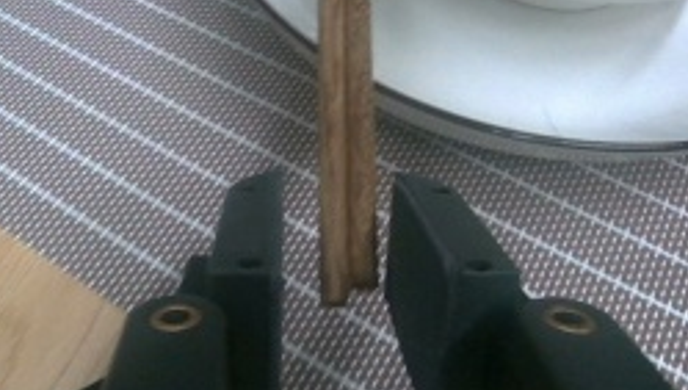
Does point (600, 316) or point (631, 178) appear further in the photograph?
point (631, 178)

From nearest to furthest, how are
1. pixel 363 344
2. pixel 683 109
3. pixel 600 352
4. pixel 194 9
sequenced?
pixel 600 352
pixel 363 344
pixel 683 109
pixel 194 9

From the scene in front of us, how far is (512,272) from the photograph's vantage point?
0.252ft

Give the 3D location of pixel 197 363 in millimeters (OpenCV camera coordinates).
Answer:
(-16, 18, 63)

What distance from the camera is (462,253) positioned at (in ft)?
0.26

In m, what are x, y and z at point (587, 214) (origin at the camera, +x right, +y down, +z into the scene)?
(0.057, 0.005, 0.148)

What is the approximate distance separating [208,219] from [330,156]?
0.166ft

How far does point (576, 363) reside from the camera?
0.07 meters

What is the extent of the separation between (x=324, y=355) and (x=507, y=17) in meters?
0.10

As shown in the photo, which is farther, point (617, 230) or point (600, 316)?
point (617, 230)

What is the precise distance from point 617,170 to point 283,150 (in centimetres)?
8.2

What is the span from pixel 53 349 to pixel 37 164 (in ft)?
0.16

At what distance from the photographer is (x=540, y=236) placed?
0.14 m

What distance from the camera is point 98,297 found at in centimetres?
12.9

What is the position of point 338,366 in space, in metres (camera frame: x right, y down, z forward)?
(-0.002, 0.036, 0.126)

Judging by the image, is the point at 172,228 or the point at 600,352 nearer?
the point at 600,352

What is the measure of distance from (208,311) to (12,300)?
0.08 m

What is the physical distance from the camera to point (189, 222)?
139mm

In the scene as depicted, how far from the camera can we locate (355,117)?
102 millimetres

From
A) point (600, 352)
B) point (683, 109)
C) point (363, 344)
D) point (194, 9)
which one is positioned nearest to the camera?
point (600, 352)

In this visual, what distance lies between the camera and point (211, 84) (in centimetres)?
15.9

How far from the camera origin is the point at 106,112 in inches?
6.00

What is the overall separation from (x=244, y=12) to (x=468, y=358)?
0.416 feet
